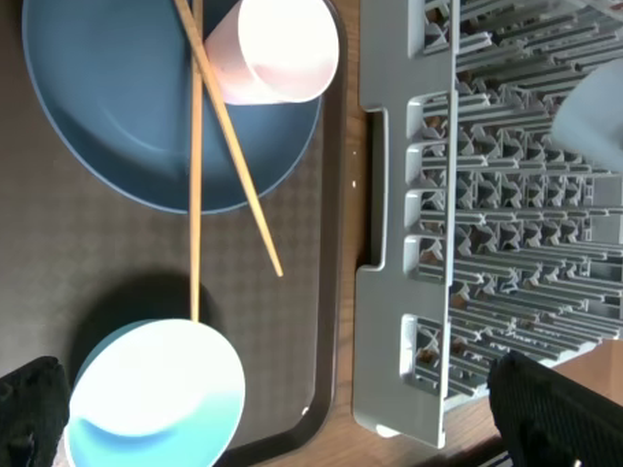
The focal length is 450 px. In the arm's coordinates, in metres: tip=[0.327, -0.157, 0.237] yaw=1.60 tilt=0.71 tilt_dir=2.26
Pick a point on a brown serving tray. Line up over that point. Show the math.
Brown serving tray: at (58, 260)
Going straight down, the gripper lands at: (67, 256)
Offset right in the picture ≈ -0.006 m
Offset up in the picture ≈ -0.003 m
Picture right, in the arm's axes = (cos(yaw), sin(yaw)) = (cos(1.60), sin(1.60)) = (-0.029, 1.000)
Picture up, in the arm's axes = (-sin(yaw), cos(yaw)) = (-1.000, -0.029)
Move = offset right × picture right + offset up × picture up = -0.006 × (-0.029, 1.000) + (-0.003) × (-1.000, -0.029) = (0.003, -0.006) m
Goal = tip + move = (0.327, -0.157) + (0.003, -0.006) = (0.330, -0.163) m
Length of the move = √(0.003² + (-0.006)²) = 0.007 m
Lined up before moving (within 0.02 m)? 0.007 < 0.02, so yes
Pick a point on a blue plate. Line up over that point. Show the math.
Blue plate: at (106, 48)
Going straight down, the gripper lands at: (67, 256)
Offset right in the picture ≈ 0.023 m
Offset up in the picture ≈ 0.139 m
Picture right, in the arm's axes = (cos(yaw), sin(yaw)) = (cos(1.60), sin(1.60)) = (-0.029, 1.000)
Picture up, in the arm's axes = (-sin(yaw), cos(yaw)) = (-1.000, -0.029)
Move = offset right × picture right + offset up × picture up = 0.023 × (-0.029, 1.000) + 0.139 × (-1.000, -0.029) = (-0.140, 0.019) m
Goal = tip + move = (0.327, -0.157) + (-0.140, 0.019) = (0.187, -0.138) m
Length of the move = √((-0.140)² + 0.019²) = 0.141 m
Lined up before moving (within 0.02 m)? 0.141 ≥ 0.02, so no
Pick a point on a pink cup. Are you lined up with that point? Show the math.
Pink cup: at (274, 40)
Going straight down, the gripper lands at: (67, 256)
Offset right in the picture ≈ 0.111 m
Offset up in the picture ≈ 0.143 m
Picture right, in the arm's axes = (cos(yaw), sin(yaw)) = (cos(1.60), sin(1.60)) = (-0.029, 1.000)
Picture up, in the arm's axes = (-sin(yaw), cos(yaw)) = (-1.000, -0.029)
Move = offset right × picture right + offset up × picture up = 0.111 × (-0.029, 1.000) + 0.143 × (-1.000, -0.029) = (-0.146, 0.107) m
Goal = tip + move = (0.327, -0.157) + (-0.146, 0.107) = (0.181, -0.050) m
Length of the move = √((-0.146)² + 0.107²) = 0.181 m
Lined up (within 0.02 m)? 0.181 ≥ 0.02, so no
